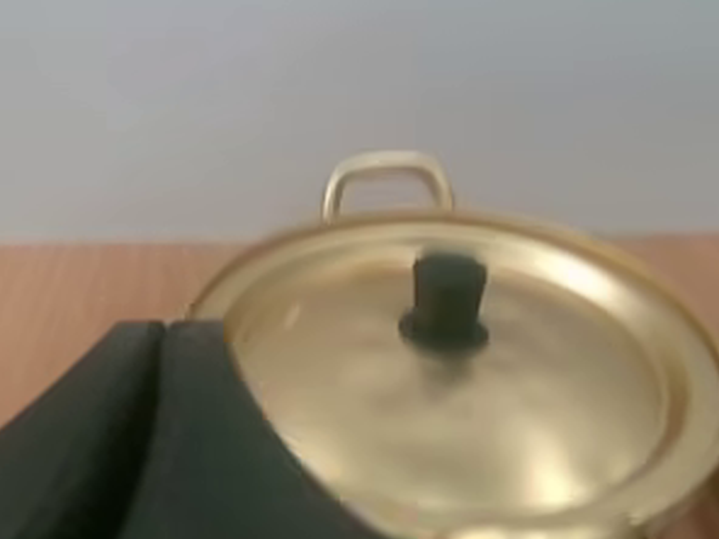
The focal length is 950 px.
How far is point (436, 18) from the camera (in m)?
0.469
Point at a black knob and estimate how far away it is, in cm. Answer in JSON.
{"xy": [448, 280], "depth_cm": 28.3}
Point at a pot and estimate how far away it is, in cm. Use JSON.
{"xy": [491, 384], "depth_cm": 27.5}
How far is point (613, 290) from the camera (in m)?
0.329
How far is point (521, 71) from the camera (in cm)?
48.3
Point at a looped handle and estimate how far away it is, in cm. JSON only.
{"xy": [363, 166], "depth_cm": 38.6}
